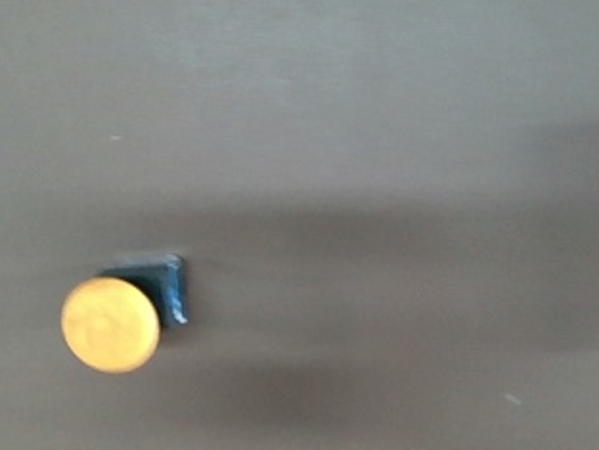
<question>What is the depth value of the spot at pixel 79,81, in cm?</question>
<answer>~35.7 cm</answer>
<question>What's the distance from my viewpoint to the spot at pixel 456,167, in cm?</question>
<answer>~35.9 cm</answer>
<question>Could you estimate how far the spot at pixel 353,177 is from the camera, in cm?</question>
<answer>~36.0 cm</answer>
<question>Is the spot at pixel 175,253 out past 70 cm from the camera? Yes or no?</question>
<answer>No</answer>
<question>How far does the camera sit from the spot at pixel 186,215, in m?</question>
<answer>~0.364 m</answer>
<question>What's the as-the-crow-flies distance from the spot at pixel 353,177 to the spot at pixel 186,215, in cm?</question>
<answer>~8.3 cm</answer>
